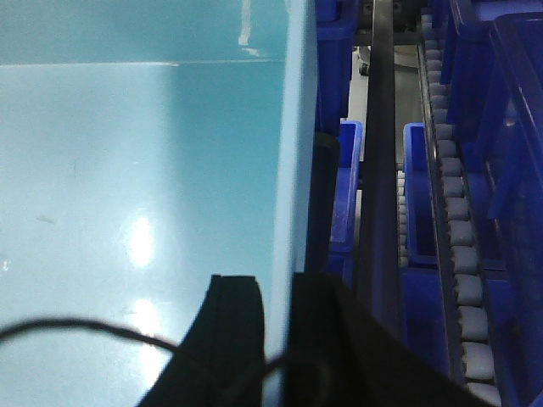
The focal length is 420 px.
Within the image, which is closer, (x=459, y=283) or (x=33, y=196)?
(x=33, y=196)

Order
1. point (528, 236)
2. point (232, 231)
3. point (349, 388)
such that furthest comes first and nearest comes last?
point (528, 236) → point (232, 231) → point (349, 388)

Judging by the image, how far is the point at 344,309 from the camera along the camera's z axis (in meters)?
0.09

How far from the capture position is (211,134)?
224 mm

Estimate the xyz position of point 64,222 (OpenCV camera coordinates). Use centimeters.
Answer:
(-10.5, 1.7, 21.5)

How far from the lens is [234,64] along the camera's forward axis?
23.4cm

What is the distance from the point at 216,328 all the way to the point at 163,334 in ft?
0.41

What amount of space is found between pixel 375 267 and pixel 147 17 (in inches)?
11.66

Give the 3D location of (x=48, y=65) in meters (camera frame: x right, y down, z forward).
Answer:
(-0.126, -0.070, 0.240)

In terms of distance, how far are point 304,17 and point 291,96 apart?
0.03 m

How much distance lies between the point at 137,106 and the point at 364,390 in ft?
0.63

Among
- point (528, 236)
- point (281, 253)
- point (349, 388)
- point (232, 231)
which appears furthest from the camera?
point (528, 236)

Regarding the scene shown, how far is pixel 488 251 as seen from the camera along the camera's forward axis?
460 millimetres

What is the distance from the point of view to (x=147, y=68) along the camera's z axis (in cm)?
23.5

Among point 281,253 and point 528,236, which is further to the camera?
point 528,236

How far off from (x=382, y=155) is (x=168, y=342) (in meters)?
0.36

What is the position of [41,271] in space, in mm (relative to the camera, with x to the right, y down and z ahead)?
(-116, 41, 215)

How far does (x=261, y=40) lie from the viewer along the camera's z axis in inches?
8.87

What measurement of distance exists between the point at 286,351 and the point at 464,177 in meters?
0.53

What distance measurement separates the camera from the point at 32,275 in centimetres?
21.5

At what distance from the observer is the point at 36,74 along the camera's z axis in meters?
0.24

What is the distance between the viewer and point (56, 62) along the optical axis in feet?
0.78

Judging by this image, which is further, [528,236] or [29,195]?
[528,236]
